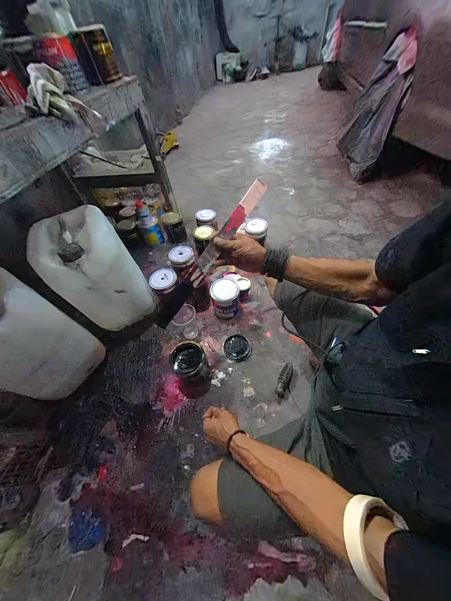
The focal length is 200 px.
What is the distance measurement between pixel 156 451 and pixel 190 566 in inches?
9.68

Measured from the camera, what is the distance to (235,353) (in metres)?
0.744

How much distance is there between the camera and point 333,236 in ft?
3.589

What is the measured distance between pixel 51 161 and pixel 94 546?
97.4 centimetres

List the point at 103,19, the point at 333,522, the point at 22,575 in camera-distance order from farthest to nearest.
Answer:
the point at 103,19, the point at 22,575, the point at 333,522

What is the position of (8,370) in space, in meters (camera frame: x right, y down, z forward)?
(-0.540, 0.173, 0.513)

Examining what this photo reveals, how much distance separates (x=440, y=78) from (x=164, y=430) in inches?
67.02

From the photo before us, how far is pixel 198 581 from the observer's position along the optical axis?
1.499 feet

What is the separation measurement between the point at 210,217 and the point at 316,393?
90.4 cm

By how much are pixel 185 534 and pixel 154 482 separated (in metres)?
0.134

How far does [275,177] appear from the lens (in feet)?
5.064

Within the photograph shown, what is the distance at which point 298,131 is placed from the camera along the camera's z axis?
83.04 inches

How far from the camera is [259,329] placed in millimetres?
798

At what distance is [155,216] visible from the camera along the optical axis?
1.060 metres

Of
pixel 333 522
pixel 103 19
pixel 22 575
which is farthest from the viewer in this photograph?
pixel 103 19

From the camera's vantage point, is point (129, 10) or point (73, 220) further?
point (129, 10)

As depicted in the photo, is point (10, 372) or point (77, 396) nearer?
point (10, 372)

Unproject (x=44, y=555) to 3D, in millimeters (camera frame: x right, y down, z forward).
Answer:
(-440, 619, 500)

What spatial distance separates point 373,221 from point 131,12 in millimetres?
2440

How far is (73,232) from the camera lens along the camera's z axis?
63.4 cm

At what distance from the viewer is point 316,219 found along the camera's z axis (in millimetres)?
1184

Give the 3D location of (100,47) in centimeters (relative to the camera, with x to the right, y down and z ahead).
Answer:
(-43.0, -87.7, 70.6)

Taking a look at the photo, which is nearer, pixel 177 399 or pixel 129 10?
pixel 177 399
